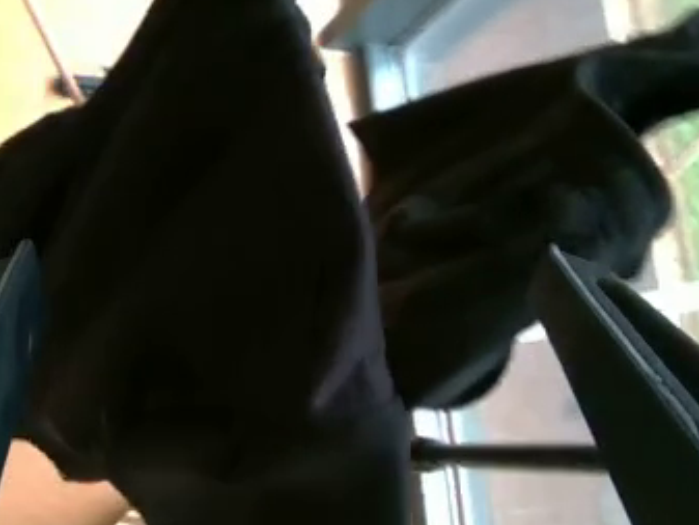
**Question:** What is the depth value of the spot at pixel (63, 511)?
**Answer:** 44.8 inches

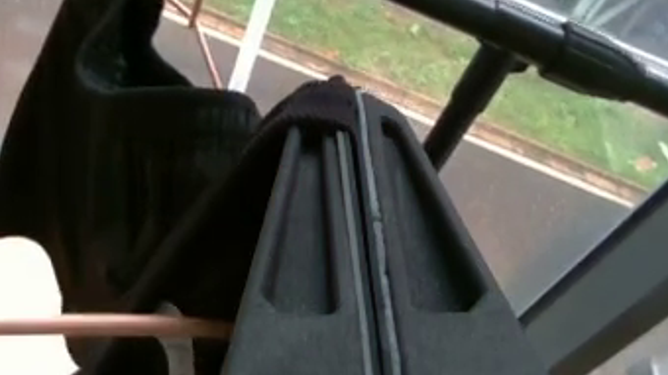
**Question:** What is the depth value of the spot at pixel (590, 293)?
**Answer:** 48.0 inches

